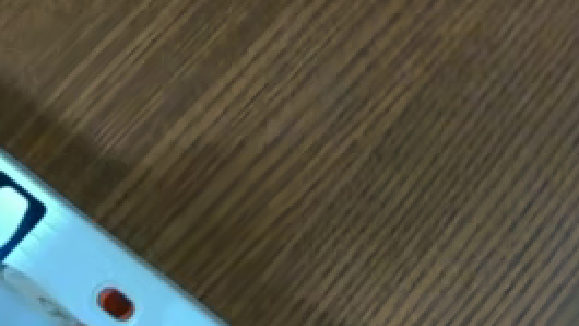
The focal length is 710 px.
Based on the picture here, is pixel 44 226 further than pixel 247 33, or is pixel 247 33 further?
pixel 247 33

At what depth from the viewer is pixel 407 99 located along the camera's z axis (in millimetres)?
165

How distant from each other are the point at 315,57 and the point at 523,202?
53mm

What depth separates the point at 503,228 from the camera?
0.521ft

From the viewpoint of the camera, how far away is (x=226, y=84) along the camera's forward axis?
165mm

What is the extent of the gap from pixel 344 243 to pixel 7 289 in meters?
0.08

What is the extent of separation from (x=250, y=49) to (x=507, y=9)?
0.06 meters

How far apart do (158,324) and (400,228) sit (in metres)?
0.06

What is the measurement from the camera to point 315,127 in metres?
0.16

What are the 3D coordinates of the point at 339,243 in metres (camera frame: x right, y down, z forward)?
(0.010, 0.017, 0.158)

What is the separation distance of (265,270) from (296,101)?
0.127 feet

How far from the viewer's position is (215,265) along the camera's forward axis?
157mm

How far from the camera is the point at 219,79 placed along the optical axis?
6.53 inches

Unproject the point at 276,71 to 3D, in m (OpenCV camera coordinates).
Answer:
(-0.004, -0.021, 0.166)

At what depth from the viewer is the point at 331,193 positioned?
0.16m

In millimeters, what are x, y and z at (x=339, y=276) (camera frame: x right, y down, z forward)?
(10, 24, 157)

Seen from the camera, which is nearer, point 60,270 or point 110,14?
point 60,270

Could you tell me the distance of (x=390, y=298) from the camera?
156mm

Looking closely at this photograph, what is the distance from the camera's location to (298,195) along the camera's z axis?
0.526 ft
